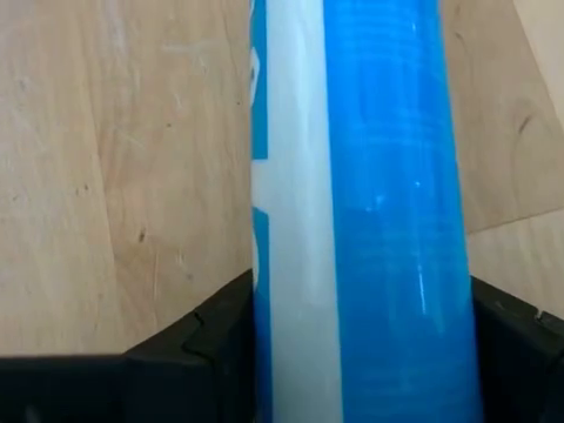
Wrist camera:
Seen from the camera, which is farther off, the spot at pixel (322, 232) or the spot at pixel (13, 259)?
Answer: spot at pixel (13, 259)
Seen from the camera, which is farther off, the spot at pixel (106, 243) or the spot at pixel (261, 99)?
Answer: spot at pixel (106, 243)
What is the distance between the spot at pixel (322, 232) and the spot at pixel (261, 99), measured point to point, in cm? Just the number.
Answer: 3.0
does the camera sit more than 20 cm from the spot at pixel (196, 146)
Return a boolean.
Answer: false
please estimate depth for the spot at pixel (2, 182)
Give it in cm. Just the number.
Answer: 11.8
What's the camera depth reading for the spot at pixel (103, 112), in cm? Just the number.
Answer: 11.9
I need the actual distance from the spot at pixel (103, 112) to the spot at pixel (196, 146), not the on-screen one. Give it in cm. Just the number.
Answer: 3.1
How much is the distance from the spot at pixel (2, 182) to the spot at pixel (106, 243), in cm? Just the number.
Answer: 3.7
